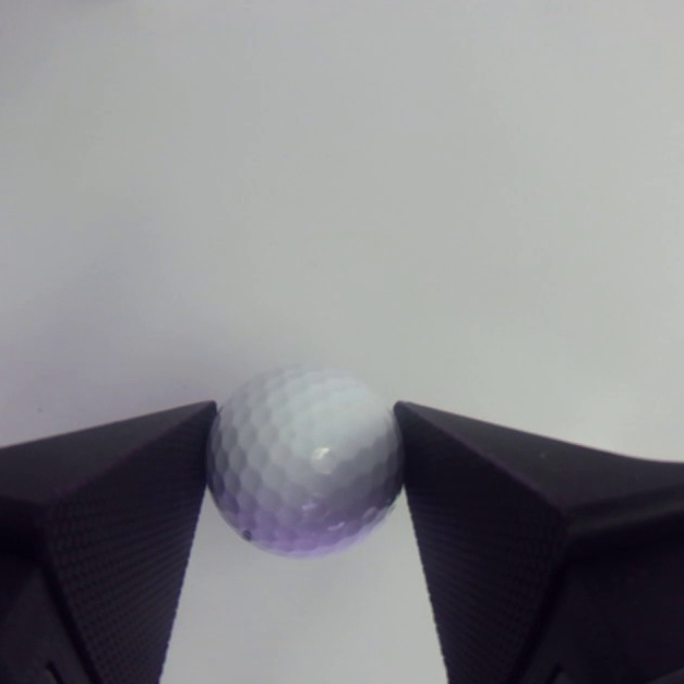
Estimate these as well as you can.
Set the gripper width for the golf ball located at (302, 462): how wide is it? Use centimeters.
4.7 cm

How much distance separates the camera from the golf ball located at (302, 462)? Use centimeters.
10.4 cm

